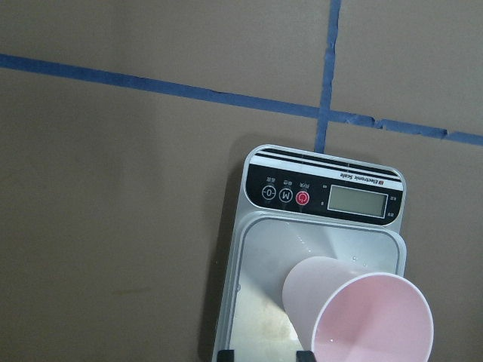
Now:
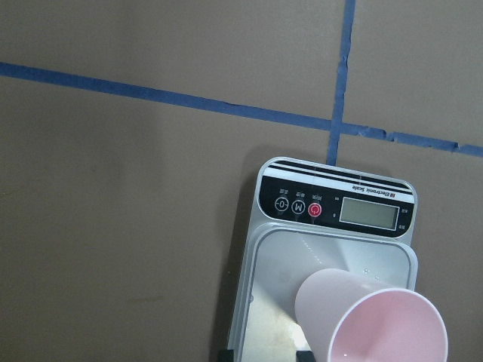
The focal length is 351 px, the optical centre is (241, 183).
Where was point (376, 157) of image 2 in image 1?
[364, 145]
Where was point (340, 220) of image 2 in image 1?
[328, 208]
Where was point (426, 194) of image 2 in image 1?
[415, 181]
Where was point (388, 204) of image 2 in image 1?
[376, 192]
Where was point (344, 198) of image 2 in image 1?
[332, 186]
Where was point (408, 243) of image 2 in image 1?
[397, 231]
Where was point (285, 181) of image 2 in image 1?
[272, 169]
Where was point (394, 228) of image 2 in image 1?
[383, 216]
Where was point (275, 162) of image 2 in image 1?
[262, 150]
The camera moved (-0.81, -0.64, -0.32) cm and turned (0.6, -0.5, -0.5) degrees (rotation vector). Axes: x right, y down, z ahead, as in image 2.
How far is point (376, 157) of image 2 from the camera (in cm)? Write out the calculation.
In image 1: (364, 145)
Lens distortion: small
With the camera's turn undone = (364, 145) rotated by (-0.6, 0.5, 0.5) degrees = (368, 150)
Shift in x = 368 - 376 = -8 px, too small to triangulate
Estimated depth ≈ 32.4 cm
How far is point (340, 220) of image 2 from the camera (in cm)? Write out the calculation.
In image 1: (328, 208)
Lens distortion: small
With the camera's turn undone = (328, 208) rotated by (-0.6, 0.5, 0.5) degrees = (331, 213)
Shift in x = 331 - 340 = -9 px, too small to triangulate
Estimated depth ≈ 30.1 cm
